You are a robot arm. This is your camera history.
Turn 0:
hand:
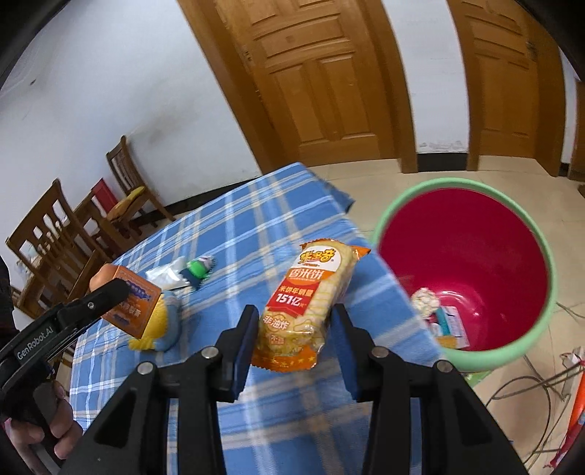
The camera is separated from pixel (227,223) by 33.5 cm.
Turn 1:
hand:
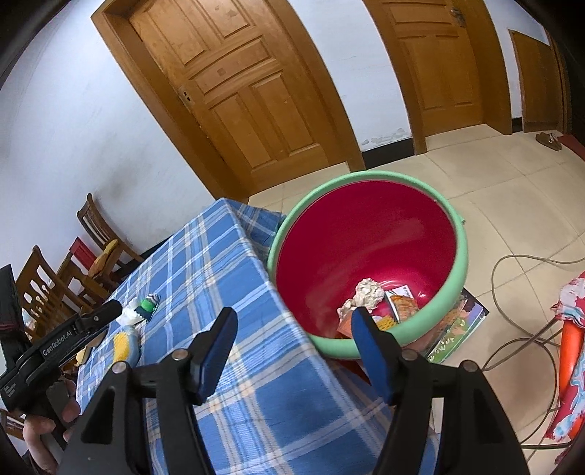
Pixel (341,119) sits 104.4 cm from the camera.
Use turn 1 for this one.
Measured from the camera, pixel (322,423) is 11.9 cm away.
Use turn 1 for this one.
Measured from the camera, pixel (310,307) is 35.3 cm away.
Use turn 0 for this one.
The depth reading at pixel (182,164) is 145.0 cm.
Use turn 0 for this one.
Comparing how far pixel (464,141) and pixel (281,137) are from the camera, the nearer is pixel (464,141).
